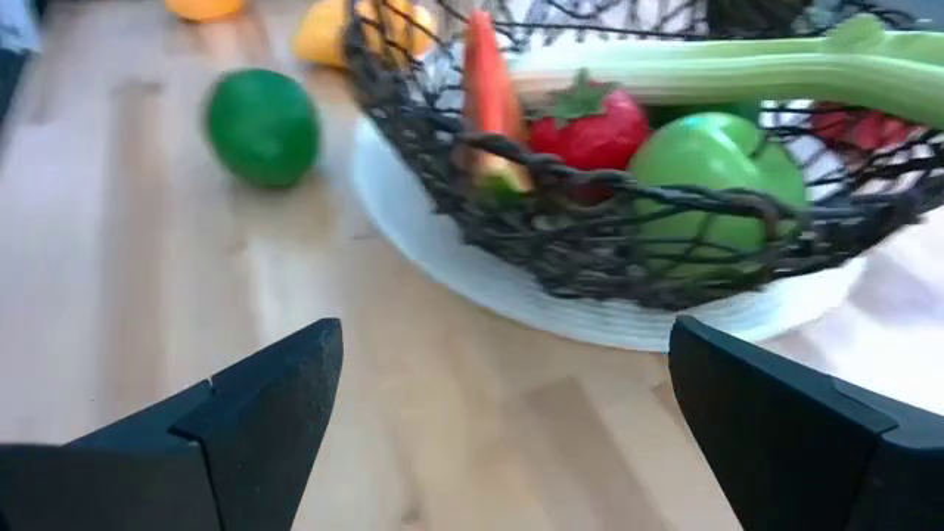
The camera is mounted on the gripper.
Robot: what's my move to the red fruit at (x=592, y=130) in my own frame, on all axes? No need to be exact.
2 inches to the right, 1 inch up and 6 inches forward from the fingertips.
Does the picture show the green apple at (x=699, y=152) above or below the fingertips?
The green apple at (x=699, y=152) appears above the fingertips in the picture.
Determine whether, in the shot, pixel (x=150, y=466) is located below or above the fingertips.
Pixel (x=150, y=466) appears below the fingertips in the shot.
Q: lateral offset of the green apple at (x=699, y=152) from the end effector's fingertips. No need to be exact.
4 inches to the right, roughly.
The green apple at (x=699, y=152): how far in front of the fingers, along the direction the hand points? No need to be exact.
The green apple at (x=699, y=152): 5 inches.
